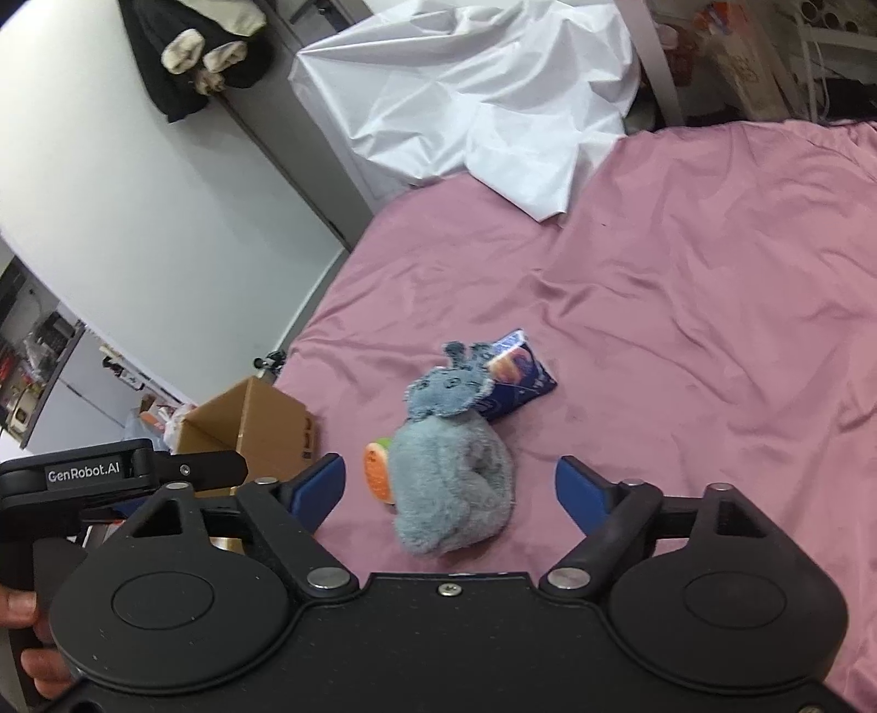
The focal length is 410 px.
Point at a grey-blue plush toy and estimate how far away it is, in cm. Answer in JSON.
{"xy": [449, 464], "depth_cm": 22.9}
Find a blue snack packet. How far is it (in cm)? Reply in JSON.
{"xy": [519, 374], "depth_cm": 28.7}
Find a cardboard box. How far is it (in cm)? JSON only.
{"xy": [254, 419], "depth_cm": 35.0}
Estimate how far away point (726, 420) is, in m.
0.192
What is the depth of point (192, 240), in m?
1.216
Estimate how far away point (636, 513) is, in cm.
7.5
